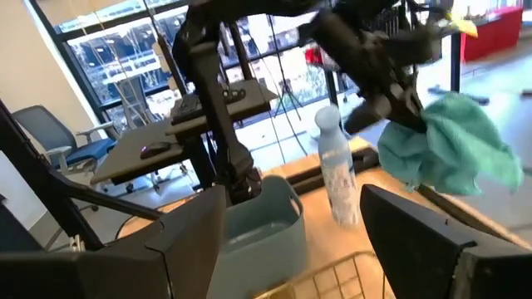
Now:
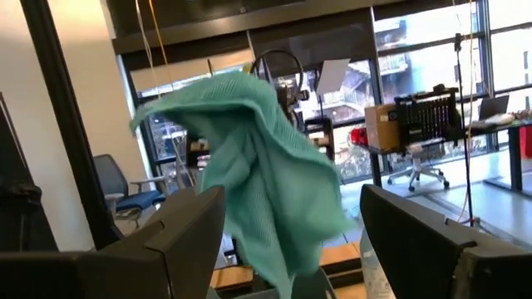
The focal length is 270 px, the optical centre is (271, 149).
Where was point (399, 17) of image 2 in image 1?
out of view
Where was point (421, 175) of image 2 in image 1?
hidden
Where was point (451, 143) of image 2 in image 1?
hidden
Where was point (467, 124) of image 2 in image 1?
hidden
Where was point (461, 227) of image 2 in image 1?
on the gripper
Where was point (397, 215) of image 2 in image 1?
on the gripper
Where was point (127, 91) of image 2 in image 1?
[41, 27]
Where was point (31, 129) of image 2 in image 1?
out of view
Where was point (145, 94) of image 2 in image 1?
[64, 29]
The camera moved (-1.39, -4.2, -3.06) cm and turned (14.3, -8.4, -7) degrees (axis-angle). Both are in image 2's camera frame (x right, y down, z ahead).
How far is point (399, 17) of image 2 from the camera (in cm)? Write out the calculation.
In image 1: out of view, so can't triangulate
Depth by eye ~ 346.4 cm
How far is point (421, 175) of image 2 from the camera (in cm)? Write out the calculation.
In image 1: hidden, so can't triangulate
Depth by eye ~ 356.8 cm
